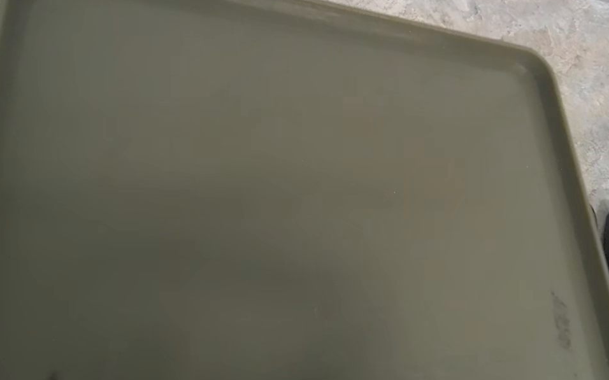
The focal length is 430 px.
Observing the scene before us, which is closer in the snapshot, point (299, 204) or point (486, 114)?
point (299, 204)

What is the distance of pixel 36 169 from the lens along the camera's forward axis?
0.112 metres

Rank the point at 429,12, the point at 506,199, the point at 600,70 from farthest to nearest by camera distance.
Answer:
the point at 600,70 → the point at 429,12 → the point at 506,199

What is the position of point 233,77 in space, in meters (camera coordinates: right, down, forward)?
(-0.022, -0.034, 0.139)

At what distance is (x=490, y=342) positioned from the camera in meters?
0.137

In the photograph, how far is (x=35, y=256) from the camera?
10.7 centimetres

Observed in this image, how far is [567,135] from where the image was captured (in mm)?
166

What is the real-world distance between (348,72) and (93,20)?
0.267 ft

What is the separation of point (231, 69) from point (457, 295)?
0.101m

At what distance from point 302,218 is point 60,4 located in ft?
0.296

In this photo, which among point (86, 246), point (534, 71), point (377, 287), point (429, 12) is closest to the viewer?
point (86, 246)

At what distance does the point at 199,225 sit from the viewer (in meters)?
0.122

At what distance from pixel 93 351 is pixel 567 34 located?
64.2 centimetres

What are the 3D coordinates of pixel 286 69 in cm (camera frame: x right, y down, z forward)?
(-0.6, -3.9, 14.5)

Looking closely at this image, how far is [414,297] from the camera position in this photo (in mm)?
134

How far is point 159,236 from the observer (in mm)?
118

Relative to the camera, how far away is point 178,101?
0.428 ft

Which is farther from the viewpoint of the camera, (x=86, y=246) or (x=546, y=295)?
(x=546, y=295)

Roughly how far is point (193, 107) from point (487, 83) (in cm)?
11.7

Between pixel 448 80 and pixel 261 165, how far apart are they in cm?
8.4

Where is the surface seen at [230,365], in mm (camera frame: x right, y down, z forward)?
(-19, 42, 114)

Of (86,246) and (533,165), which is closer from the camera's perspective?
(86,246)

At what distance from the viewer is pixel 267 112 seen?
139 millimetres
